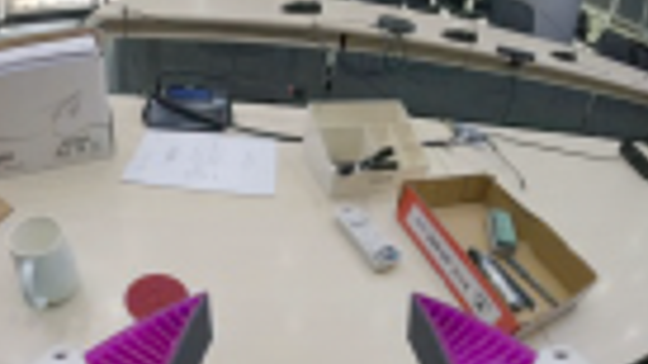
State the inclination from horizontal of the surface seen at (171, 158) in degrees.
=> 0°
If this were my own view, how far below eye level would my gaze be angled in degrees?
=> 34°
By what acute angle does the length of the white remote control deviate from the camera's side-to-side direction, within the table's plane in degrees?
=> 62°
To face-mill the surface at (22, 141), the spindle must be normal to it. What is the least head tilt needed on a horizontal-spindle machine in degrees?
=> 1°
